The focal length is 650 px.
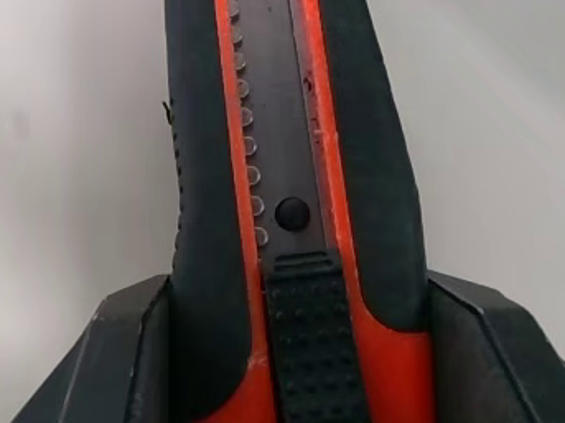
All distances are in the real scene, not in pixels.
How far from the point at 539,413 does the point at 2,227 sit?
87 millimetres

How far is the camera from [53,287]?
4.11 inches

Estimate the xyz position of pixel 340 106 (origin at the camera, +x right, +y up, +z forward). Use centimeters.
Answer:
(0.8, 1.5, 9.9)

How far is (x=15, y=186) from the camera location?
0.11 metres

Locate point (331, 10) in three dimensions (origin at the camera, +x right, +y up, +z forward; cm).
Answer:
(0.8, 3.1, 10.6)

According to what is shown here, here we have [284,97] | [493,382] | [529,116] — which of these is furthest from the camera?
[529,116]

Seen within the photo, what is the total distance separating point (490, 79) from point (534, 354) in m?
0.07

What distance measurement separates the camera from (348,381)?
0.272 ft

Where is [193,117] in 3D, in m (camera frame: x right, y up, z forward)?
(-0.013, 0.014, 0.097)

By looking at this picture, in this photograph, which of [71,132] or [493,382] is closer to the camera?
[493,382]

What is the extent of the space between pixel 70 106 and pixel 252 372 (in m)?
0.06

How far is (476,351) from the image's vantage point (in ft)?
0.25

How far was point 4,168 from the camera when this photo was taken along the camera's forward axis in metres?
0.11

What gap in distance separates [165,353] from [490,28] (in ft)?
0.30

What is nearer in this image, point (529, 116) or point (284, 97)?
point (284, 97)

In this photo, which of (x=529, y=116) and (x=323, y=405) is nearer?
(x=323, y=405)

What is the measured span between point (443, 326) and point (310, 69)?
4.3 cm

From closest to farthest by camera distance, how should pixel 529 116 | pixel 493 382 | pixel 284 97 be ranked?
pixel 493 382 → pixel 284 97 → pixel 529 116

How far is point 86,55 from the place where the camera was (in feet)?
0.37

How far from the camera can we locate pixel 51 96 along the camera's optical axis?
0.11 m

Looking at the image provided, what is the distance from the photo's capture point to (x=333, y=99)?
99 mm

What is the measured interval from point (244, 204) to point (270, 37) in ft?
0.10

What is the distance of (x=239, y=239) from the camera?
3.57 inches
